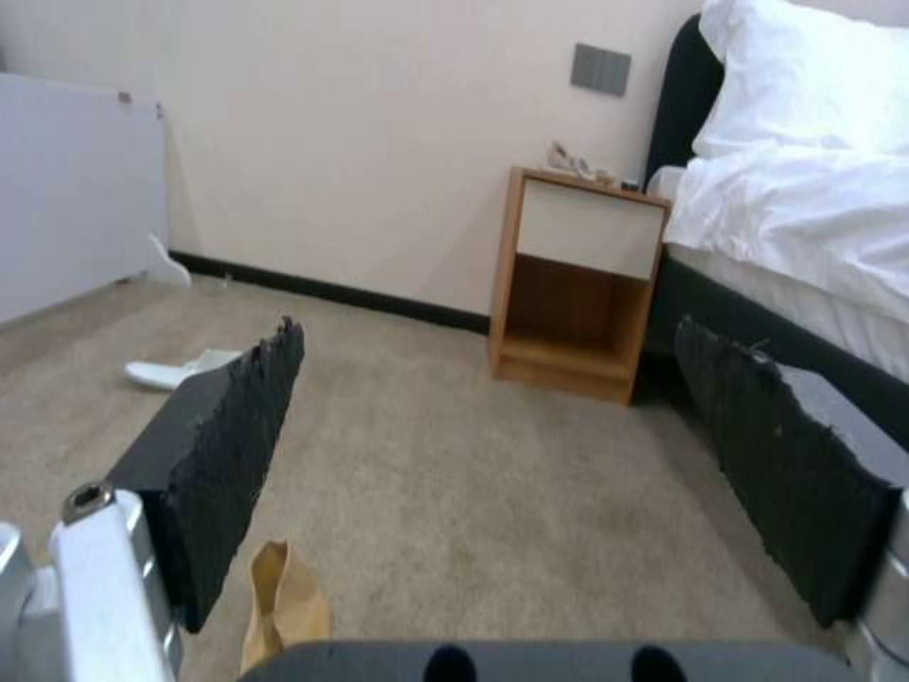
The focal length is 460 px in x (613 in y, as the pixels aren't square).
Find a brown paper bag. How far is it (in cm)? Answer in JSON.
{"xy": [289, 614], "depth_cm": 53.7}
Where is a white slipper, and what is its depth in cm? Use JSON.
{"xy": [137, 372], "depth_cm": 94.1}
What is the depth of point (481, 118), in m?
1.47
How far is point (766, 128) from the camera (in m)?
1.16
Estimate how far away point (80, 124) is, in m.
1.17
